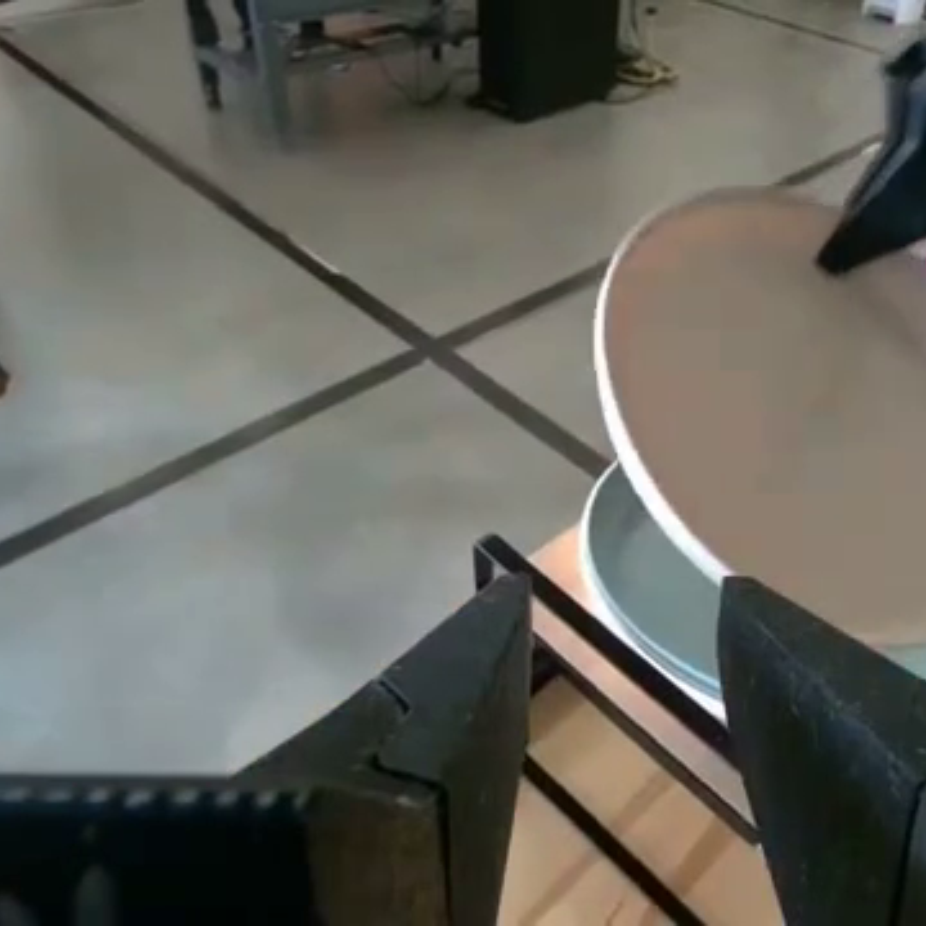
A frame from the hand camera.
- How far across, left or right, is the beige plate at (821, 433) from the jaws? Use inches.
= 3.5 to the right
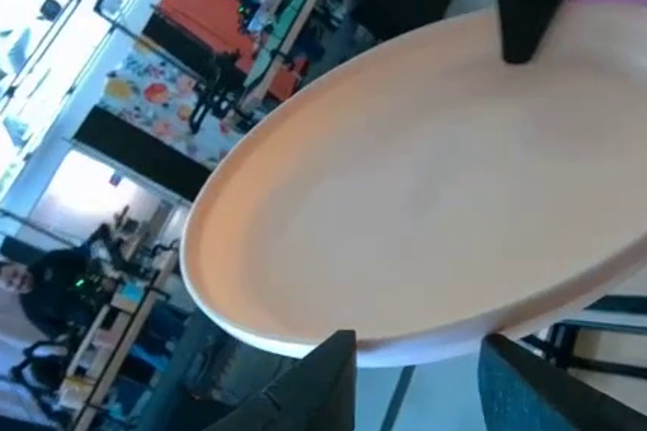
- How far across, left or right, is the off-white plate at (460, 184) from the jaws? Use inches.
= 0.8 to the right
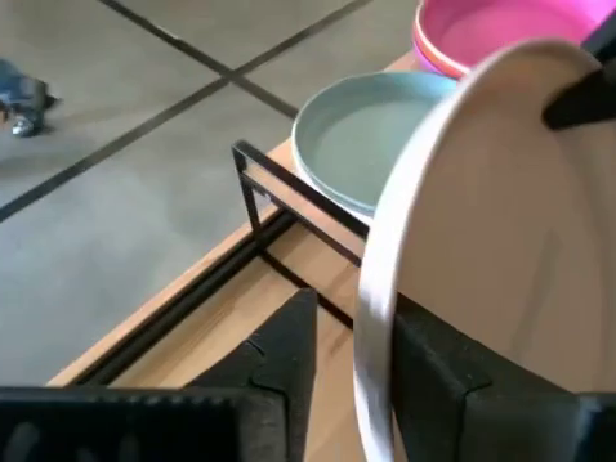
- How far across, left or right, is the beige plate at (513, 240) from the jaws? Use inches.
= 2.6 to the right
